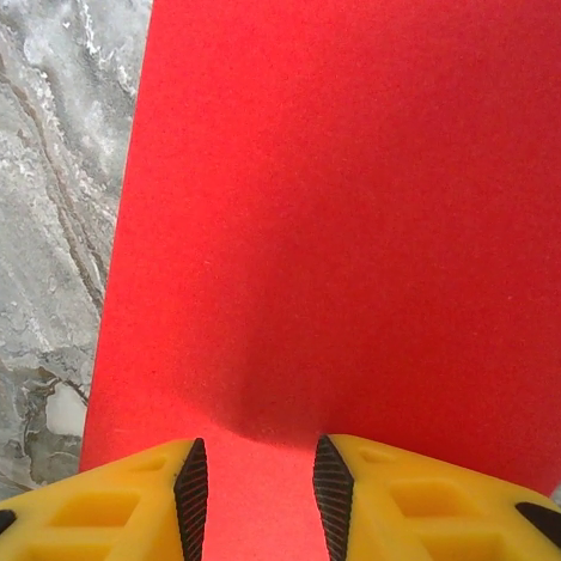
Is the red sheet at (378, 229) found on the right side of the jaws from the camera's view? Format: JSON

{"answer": true}

